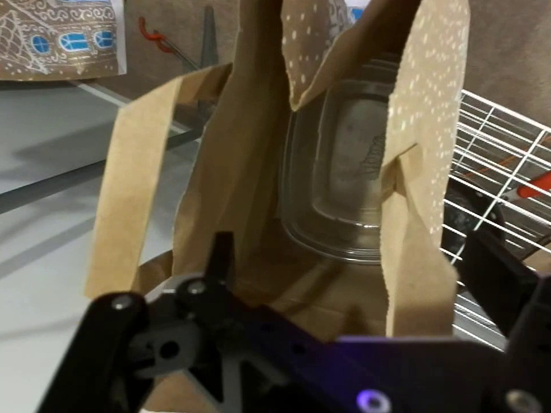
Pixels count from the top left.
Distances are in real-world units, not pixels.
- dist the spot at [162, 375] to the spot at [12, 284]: 70 centimetres
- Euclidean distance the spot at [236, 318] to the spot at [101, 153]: 127 centimetres
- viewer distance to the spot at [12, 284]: 68 centimetres
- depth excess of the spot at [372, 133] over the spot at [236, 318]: 45 centimetres
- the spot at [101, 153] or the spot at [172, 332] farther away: the spot at [101, 153]
